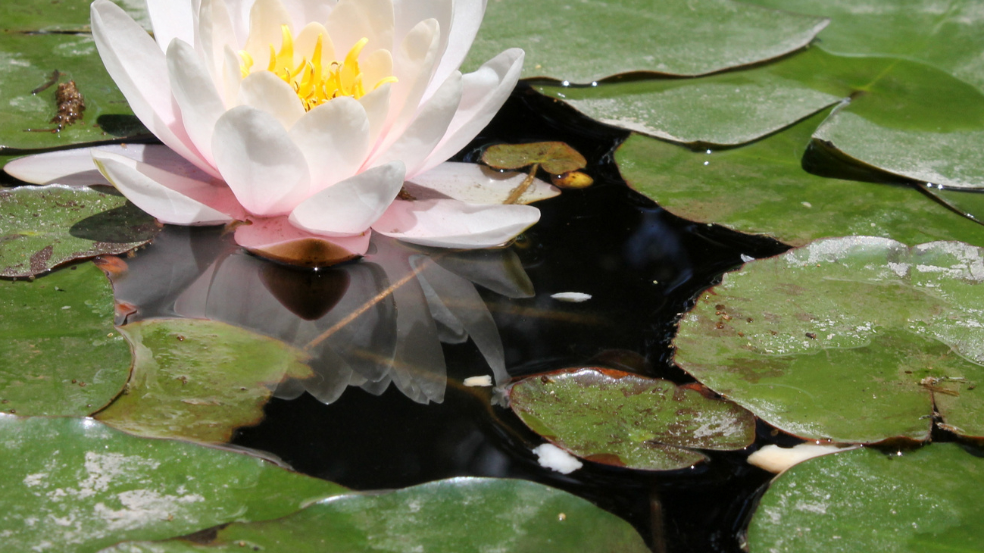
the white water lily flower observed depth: 32.8 centimetres.
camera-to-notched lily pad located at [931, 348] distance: 30.5 centimetres.
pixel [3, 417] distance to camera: 25.3 centimetres.
